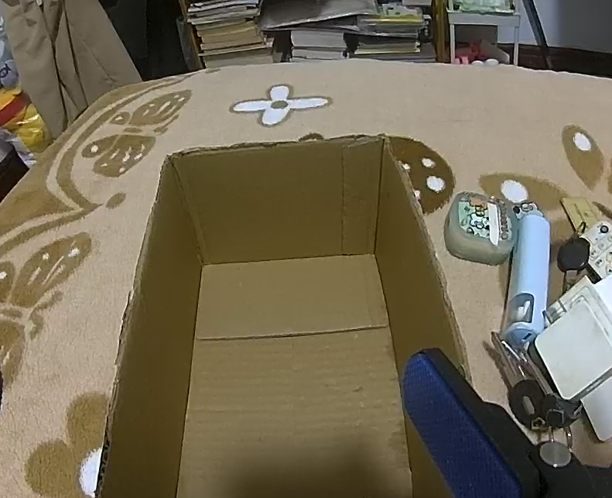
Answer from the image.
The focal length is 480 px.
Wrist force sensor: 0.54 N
[request] camera distance: point (288,303) less than point (338,117)? True or false?
[reply] true
[request] Which is the far one, point (272,310) or point (315,400)?
[reply] point (272,310)
[request] Is point (295,485) more distant from the camera than 130 millimetres? True or false?
[reply] true
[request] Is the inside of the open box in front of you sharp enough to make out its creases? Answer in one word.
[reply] Yes
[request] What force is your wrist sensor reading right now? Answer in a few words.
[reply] 0.54 N
[request] Could you check which is nearer to the camera, the tan carpet at (559,112) or the open cardboard box at (288,368)?
[reply] the open cardboard box
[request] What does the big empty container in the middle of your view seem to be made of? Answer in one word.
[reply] Cardboard
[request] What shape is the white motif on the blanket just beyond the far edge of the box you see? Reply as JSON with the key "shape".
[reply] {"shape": "four-petalled flower"}
